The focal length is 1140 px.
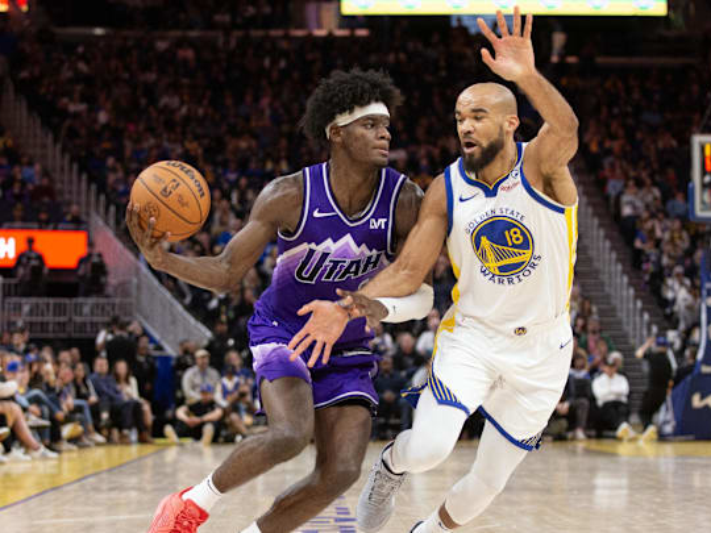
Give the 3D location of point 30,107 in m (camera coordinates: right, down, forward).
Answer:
(-7.31, -3.59, 25.56)

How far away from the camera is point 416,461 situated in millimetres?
5372

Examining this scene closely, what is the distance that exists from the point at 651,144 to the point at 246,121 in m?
9.37

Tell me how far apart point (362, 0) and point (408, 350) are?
10.2 m

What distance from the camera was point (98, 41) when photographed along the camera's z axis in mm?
29242

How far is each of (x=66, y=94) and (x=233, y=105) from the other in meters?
3.84

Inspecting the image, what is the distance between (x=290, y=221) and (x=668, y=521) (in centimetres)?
388

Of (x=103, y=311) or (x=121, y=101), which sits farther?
(x=121, y=101)

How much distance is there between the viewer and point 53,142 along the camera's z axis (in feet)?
80.2

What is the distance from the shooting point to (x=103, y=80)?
2653cm

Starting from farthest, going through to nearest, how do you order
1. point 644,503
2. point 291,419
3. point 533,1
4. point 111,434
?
point 533,1
point 111,434
point 644,503
point 291,419

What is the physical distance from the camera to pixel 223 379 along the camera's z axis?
54.8ft

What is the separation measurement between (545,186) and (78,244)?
1586 centimetres

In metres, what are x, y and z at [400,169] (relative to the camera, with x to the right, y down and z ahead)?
(0.96, -2.06, 24.22)

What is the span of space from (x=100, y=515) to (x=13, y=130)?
1889 cm

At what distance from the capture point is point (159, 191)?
17.7ft

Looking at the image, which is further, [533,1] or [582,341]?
[533,1]

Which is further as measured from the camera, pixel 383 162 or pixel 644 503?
pixel 644 503

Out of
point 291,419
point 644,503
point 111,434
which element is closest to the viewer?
point 291,419

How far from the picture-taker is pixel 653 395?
17794mm

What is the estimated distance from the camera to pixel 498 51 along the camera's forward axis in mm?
5127

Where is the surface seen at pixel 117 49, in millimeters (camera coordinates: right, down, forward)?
(-5815, -5318, 27831)

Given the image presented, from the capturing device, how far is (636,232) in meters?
23.3
